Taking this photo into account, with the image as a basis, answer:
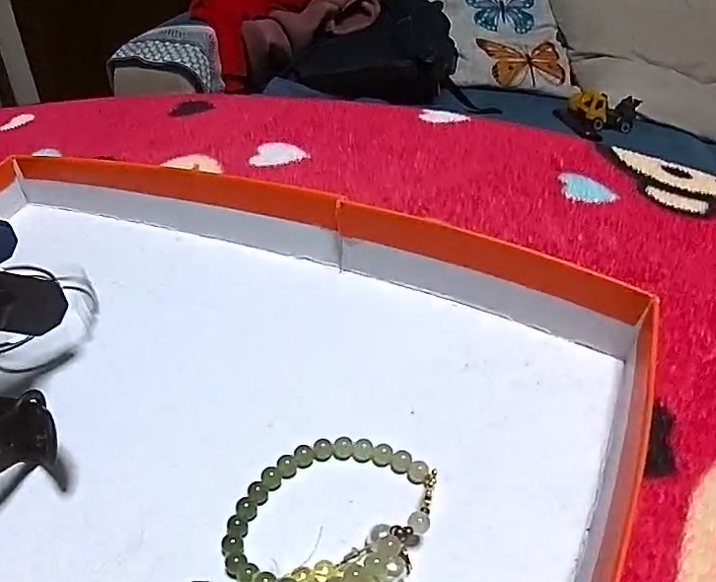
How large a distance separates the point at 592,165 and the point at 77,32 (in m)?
2.368

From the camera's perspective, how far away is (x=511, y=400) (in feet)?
0.604

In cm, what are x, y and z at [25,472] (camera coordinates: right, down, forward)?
(-10.2, 5.3, 16.0)

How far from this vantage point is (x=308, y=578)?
13.5 cm

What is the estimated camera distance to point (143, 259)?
0.243m

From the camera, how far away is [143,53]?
117.7 centimetres

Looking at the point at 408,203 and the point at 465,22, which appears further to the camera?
the point at 465,22

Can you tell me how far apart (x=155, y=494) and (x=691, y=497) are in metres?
0.162

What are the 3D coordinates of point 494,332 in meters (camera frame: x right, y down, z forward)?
(0.048, 0.013, 0.208)

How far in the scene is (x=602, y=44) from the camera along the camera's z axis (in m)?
1.434

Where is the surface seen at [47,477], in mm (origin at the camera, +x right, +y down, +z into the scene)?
(-93, 54, 159)

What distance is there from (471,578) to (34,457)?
12.6 cm

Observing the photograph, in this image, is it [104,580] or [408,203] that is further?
[408,203]

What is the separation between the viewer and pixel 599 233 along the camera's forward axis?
0.266m

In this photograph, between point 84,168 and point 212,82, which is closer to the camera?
point 84,168

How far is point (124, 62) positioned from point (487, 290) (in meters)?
1.207

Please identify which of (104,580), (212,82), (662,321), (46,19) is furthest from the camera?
(46,19)

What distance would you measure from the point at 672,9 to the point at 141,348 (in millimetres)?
1676

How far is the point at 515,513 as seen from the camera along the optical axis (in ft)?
0.503

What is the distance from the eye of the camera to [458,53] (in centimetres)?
141.2

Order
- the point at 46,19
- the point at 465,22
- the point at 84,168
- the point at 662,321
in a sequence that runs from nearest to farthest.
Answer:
the point at 662,321 < the point at 84,168 < the point at 465,22 < the point at 46,19

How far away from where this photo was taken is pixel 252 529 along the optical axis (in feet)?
0.485

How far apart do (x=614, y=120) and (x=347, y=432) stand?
1333 mm
